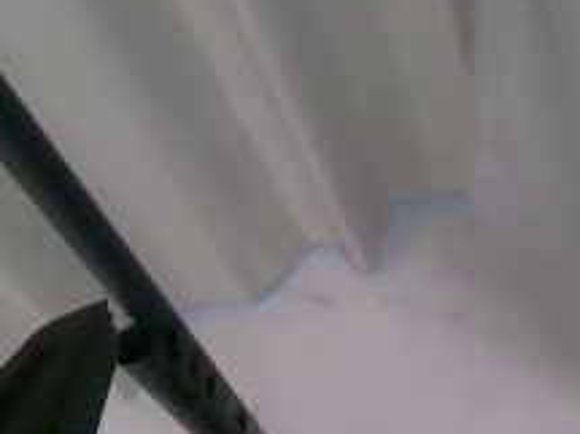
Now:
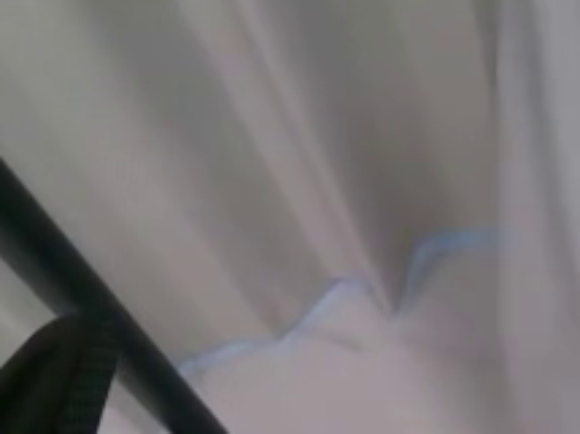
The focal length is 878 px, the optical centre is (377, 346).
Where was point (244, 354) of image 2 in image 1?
[224, 314]
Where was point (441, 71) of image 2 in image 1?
[412, 34]
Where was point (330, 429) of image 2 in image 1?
[306, 383]
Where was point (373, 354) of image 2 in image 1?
[349, 312]
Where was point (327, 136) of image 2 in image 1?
[301, 94]
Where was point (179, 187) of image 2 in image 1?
[159, 143]
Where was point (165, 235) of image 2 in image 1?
[146, 192]
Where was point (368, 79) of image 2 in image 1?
[341, 41]
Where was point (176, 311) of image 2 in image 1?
[158, 268]
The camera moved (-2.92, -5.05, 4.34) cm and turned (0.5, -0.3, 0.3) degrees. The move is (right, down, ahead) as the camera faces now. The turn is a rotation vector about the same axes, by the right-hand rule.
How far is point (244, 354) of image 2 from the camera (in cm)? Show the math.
Same point in image 1: (224, 314)
Lens distortion: small
With the camera's turn undone = (224, 314) rotated by (-0.5, 0.3, -0.3) degrees = (229, 322)
Shift in y = 322 - 354 = -32 px
Pixels from centre = 322 - 346 = -24 px
Depth = (focal length * move down - pixels from centre * move ahead) / shift = (878 * (-5.05) - (-24) * 4.34) / (-32) = (-4433.9 - (-104.16)) / (-32) = -4329.74 / (-32) = 135.3 cm
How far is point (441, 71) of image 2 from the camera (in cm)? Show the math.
Same point in image 1: (412, 34)
Lens distortion: small
With the camera's turn undone = (412, 34) rotated by (-0.5, 0.3, -0.3) degrees = (415, 42)
Shift in y = 42 - 71 = -29 px
Pixels from centre = 42 - 346 = -304 px
Depth = (focal length * move down - pixels from centre * move ahead) / shift = (878 * (-5.05) - (-304) * 4.34) / (-29) = (-4433.9 - (-1319.36)) / (-29) = -3114.54 / (-29) = 107.4 cm
